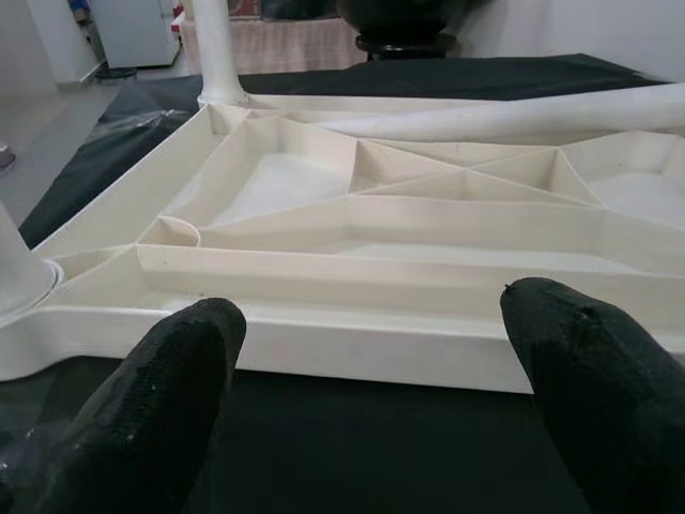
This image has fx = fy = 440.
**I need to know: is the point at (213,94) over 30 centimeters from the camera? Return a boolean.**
true

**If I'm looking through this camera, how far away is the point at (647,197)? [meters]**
In camera coordinates, the point at (647,197) has a depth of 0.312 meters.

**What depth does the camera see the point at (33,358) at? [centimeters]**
Seen from the camera, the point at (33,358) lies at a depth of 20.5 centimeters.

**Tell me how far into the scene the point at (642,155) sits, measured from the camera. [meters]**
The point at (642,155) is at a depth of 0.356 meters.

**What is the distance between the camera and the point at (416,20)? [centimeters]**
In this image, the depth of the point at (416,20) is roughly 96.2 centimeters.

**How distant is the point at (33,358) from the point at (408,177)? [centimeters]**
Going straight from the point at (408,177) to the point at (33,358) covers 25.7 centimeters.

